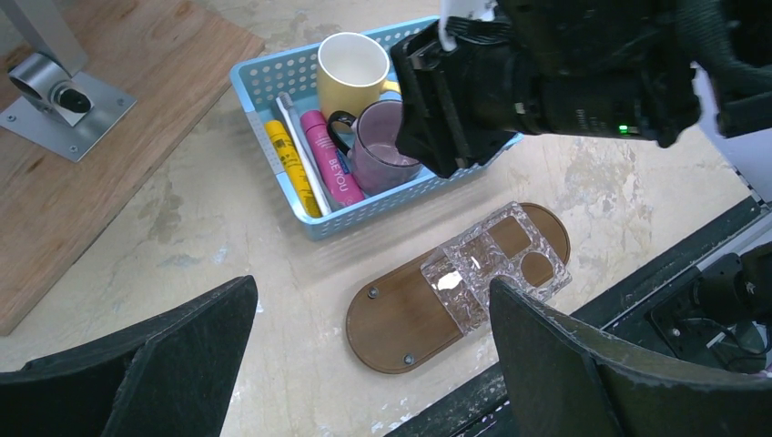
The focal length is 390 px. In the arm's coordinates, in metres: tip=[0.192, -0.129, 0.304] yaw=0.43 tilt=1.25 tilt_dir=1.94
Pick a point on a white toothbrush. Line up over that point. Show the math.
White toothbrush: pixel (312, 172)
Where the gripper would land: (330, 352)
Gap right in the image ≈ -0.035 m
Gap up in the image ≈ 0.198 m
Image right, in the arm's axes = (cos(yaw), sin(yaw)) = (cos(0.43), sin(0.43)) = (0.909, 0.417)
Image up, in the arm's axes = (-sin(yaw), cos(yaw)) = (-0.417, 0.909)
Move = gap right * image right + gap up * image up = -0.035 * (0.909, 0.417) + 0.198 * (-0.417, 0.909) = (-0.114, 0.165) m
Goal = tip + move = (0.192, -0.129) + (-0.114, 0.165) = (0.078, 0.036) m
Length of the move = sqrt((-0.114)^2 + 0.165^2) = 0.201 m
Lined up already (within 0.02 m)? 0.201 >= 0.02, so no
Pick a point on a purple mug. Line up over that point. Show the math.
Purple mug: pixel (384, 168)
Where the gripper would land: (330, 352)
Gap right in the image ≈ 0.042 m
Gap up in the image ≈ 0.183 m
Image right, in the arm's axes = (cos(yaw), sin(yaw)) = (cos(0.43), sin(0.43)) = (0.909, 0.417)
Image up, in the arm's axes = (-sin(yaw), cos(yaw)) = (-0.417, 0.909)
Move = gap right * image right + gap up * image up = 0.042 * (0.909, 0.417) + 0.183 * (-0.417, 0.909) = (-0.038, 0.184) m
Goal = tip + move = (0.192, -0.129) + (-0.038, 0.184) = (0.154, 0.055) m
Length of the move = sqrt((-0.038)^2 + 0.184^2) = 0.188 m
Lined up already (within 0.02 m)? 0.188 >= 0.02, so no
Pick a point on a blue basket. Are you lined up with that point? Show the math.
Blue basket: pixel (282, 72)
Where the gripper would land: (330, 352)
Gap right in the image ≈ -0.082 m
Gap up in the image ≈ 0.311 m
Image right, in the arm's axes = (cos(yaw), sin(yaw)) = (cos(0.43), sin(0.43)) = (0.909, 0.417)
Image up, in the arm's axes = (-sin(yaw), cos(yaw)) = (-0.417, 0.909)
Move = gap right * image right + gap up * image up = -0.082 * (0.909, 0.417) + 0.311 * (-0.417, 0.909) = (-0.204, 0.249) m
Goal = tip + move = (0.192, -0.129) + (-0.204, 0.249) = (-0.012, 0.120) m
Length of the move = sqrt((-0.204)^2 + 0.249^2) = 0.322 m
Lined up (within 0.02 m)? 0.322 >= 0.02, so no
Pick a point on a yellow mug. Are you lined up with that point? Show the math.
Yellow mug: pixel (352, 58)
Where the gripper would land: (330, 352)
Gap right in the image ≈ 0.000 m
Gap up in the image ≈ 0.319 m
Image right, in the arm's axes = (cos(yaw), sin(yaw)) = (cos(0.43), sin(0.43)) = (0.909, 0.417)
Image up, in the arm's axes = (-sin(yaw), cos(yaw)) = (-0.417, 0.909)
Move = gap right * image right + gap up * image up = 0.000 * (0.909, 0.417) + 0.319 * (-0.417, 0.909) = (-0.133, 0.290) m
Goal = tip + move = (0.192, -0.129) + (-0.133, 0.290) = (0.059, 0.161) m
Length of the move = sqrt((-0.133)^2 + 0.290^2) = 0.319 m
Lined up (within 0.02 m)? 0.319 >= 0.02, so no
